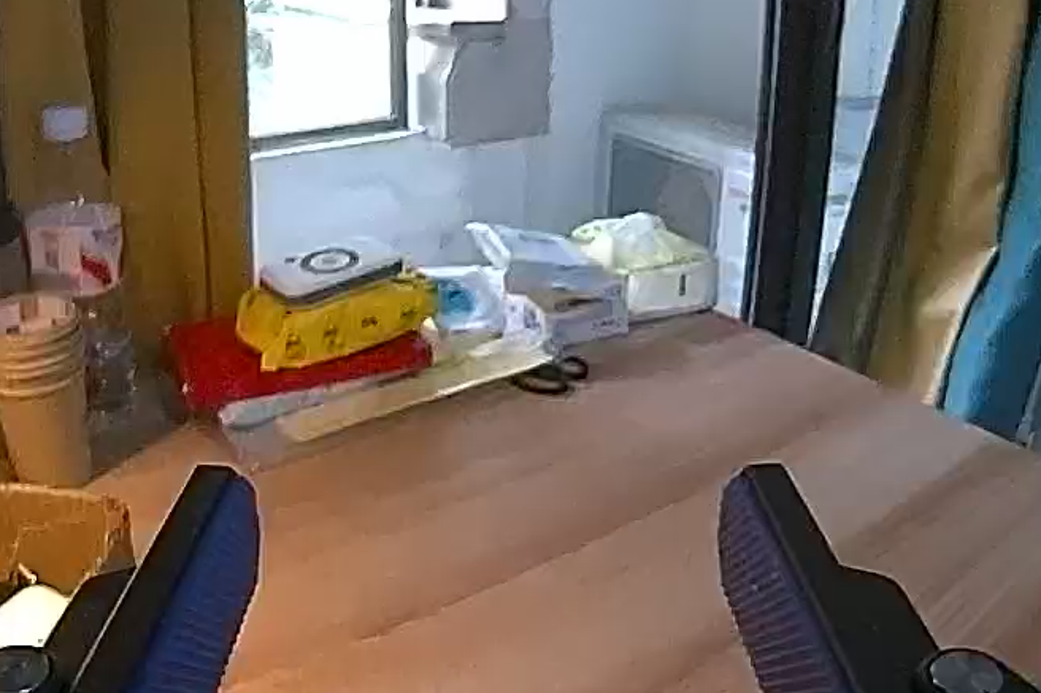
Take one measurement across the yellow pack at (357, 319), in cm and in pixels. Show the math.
Actual span ~ 14.2 cm
Edge pixels: (237, 329), (431, 314)
Span in pixels = sqrt((431 - 237)**2 + (329 - 314)**2) = 195 px
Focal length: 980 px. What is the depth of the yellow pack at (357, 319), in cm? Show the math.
Distance from the camera = focal length * actual span / span in pixels = 980 * 14.2 / 195 = 71.4 cm
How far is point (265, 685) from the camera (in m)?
0.426
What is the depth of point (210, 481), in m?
0.111
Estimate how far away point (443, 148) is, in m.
2.532
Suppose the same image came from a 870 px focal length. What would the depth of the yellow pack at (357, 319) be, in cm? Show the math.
Distance from the camera = focal length * actual span / span in pixels = 870 * 14.2 / 195 = 63.4 cm
